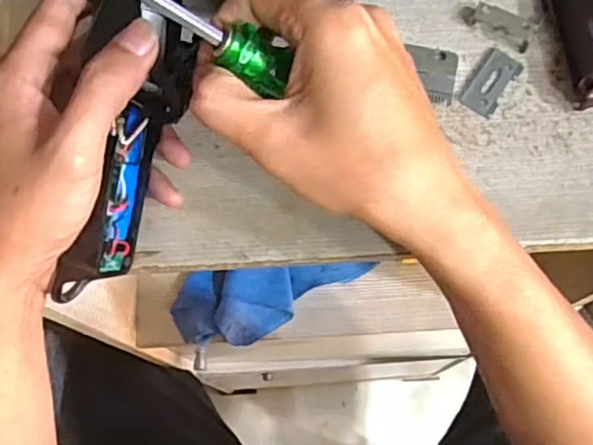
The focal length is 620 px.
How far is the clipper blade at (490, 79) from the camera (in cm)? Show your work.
Endpoints: (507, 54), (471, 110)
Actual span ~ 3.7 cm
Span in the image = sqrt((507 - 471)**2 + (110 - 54)**2) = 67 px
Depth = focal length * actual span / span in the image = 620 * 3.7 / 67 = 34.2 cm
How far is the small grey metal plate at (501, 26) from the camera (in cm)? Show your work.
Endpoints: (473, 8), (530, 39)
Actual span ~ 3.7 cm
Span in the image = sqrt((530 - 473)**2 + (39 - 8)**2) = 65 px
Depth = focal length * actual span / span in the image = 620 * 3.7 / 65 = 35.3 cm
